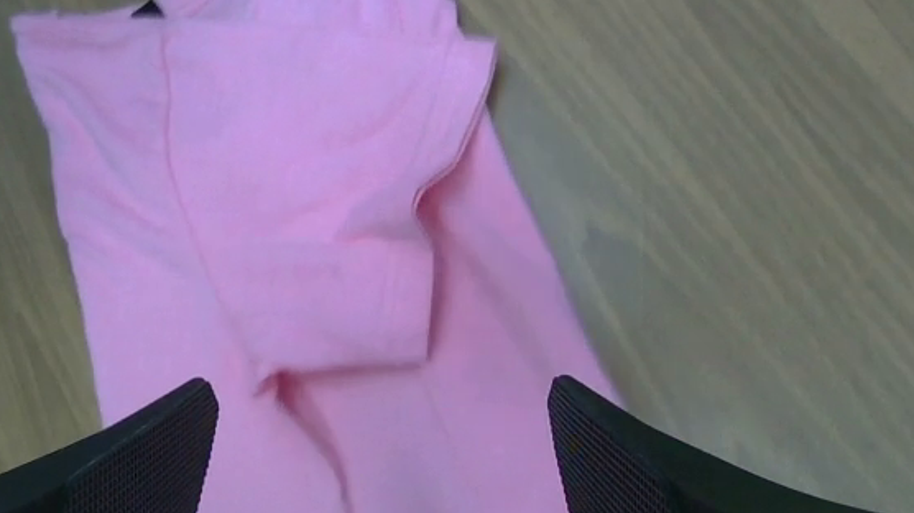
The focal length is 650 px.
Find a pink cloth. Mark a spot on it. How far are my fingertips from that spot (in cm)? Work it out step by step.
Where the fingertips would meet: pixel (380, 391), depth ≈ 14.9 cm
Pink cloth: pixel (298, 229), depth ≈ 32.1 cm
Forward = object depth - fingertip depth = 32.1 - 14.9 = 17.2 cm
Right of the fingertips ≈ -4.6 cm
Down from the fingertips ≈ -5.8 cm
Total distance = sqrt(forward^2 + right^2 + down^2) = sqrt(17.2^2 + (-4.6)^2 + (-5.8)^2) = 18.7 cm
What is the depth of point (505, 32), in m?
0.317
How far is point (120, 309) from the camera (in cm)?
34.1
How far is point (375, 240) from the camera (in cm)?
30.7
